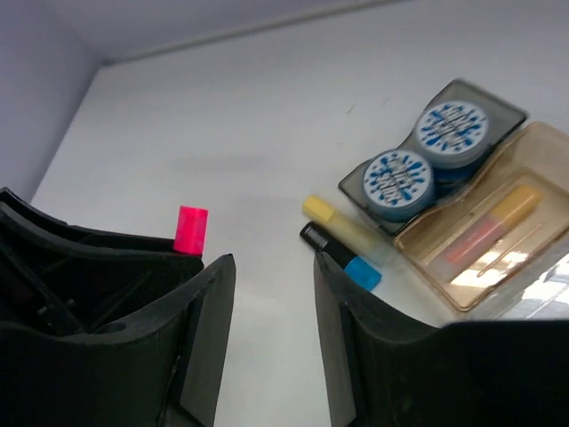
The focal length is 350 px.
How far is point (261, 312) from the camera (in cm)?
39.0
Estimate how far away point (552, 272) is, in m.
0.296
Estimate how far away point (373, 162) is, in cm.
32.9
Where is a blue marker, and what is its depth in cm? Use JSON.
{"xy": [360, 271], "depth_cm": 34.9}
